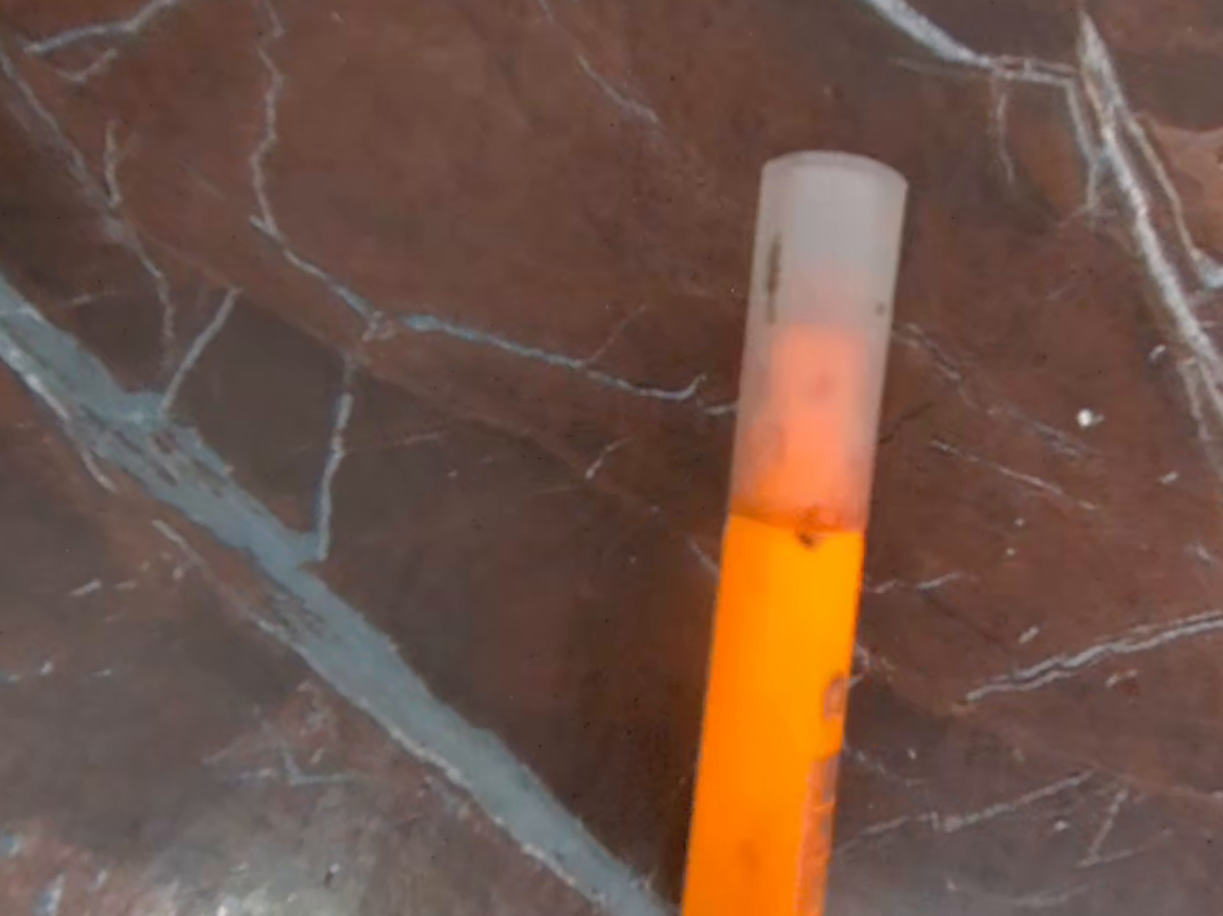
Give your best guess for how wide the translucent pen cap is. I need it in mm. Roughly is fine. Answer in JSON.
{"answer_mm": 15}
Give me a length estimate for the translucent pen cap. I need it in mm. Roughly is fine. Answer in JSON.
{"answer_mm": 37}
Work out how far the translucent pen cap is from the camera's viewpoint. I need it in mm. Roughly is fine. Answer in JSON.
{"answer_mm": 109}
